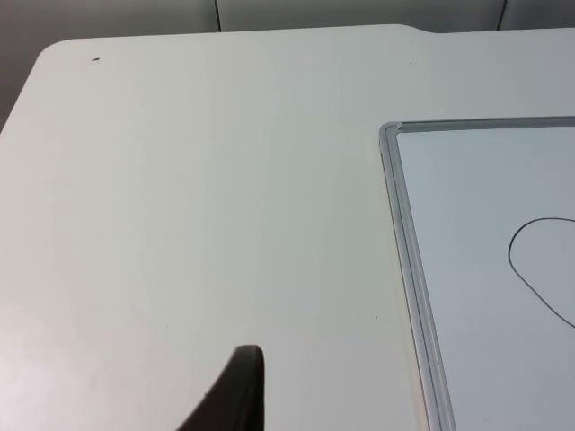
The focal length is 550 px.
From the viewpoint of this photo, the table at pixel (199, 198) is 0.538 m away.
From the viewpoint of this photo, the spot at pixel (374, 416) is 0.387 m away.
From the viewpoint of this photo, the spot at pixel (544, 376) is 0.398 m away.
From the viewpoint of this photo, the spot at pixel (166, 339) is 0.436 m away.
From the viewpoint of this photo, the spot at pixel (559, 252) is 0.468 m away.
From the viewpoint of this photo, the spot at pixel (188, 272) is 0.479 m away.
